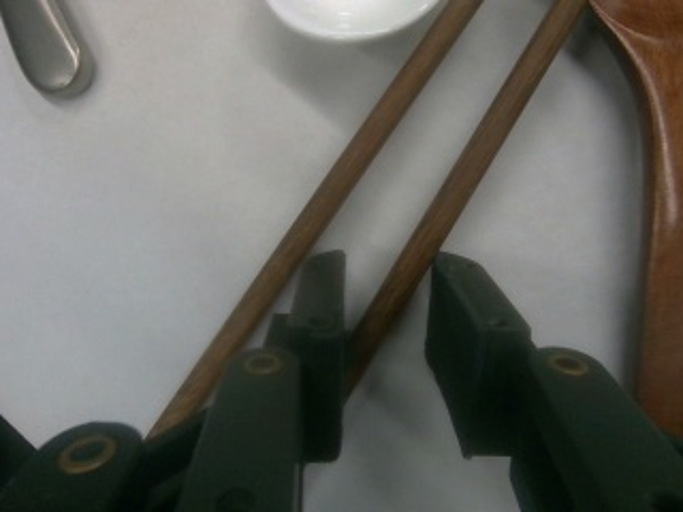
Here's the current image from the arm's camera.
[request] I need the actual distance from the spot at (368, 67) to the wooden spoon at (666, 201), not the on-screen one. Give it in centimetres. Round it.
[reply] 7 cm.
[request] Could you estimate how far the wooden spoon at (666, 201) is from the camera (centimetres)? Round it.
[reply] 10 cm.
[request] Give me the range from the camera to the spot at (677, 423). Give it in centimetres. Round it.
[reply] 9 cm.
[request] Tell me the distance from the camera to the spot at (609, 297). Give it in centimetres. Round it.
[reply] 11 cm.
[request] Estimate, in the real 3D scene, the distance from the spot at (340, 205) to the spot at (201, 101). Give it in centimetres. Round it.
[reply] 5 cm.
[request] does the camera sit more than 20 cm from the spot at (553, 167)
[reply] No.
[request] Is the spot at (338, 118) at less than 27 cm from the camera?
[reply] Yes.
